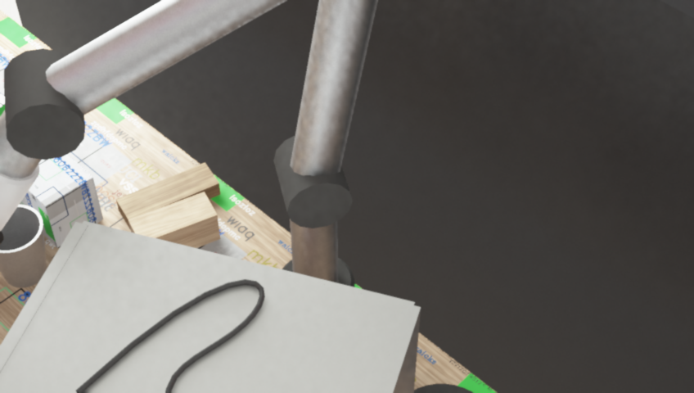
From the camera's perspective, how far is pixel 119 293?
883mm

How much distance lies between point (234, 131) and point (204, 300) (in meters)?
0.791

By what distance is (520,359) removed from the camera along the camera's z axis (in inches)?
56.27

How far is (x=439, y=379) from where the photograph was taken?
1.216 m

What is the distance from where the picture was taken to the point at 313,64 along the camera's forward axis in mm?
1013

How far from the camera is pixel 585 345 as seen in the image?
4.302ft

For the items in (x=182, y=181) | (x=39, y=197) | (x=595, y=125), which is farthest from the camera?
(x=182, y=181)

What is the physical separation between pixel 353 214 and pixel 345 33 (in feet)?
1.910

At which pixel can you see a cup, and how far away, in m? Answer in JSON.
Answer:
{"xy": [26, 258], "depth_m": 1.253}

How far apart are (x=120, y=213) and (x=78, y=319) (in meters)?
0.509

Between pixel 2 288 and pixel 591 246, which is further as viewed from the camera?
pixel 2 288

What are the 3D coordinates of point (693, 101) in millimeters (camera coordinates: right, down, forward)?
(299, -82, 988)

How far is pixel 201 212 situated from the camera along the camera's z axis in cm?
131.3

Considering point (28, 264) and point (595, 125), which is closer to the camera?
point (595, 125)

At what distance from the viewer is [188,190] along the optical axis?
1.367 metres

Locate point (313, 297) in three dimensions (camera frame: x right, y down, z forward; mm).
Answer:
(-26, 78, 881)

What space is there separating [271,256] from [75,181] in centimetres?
23.9

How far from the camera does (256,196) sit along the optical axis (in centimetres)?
171.6
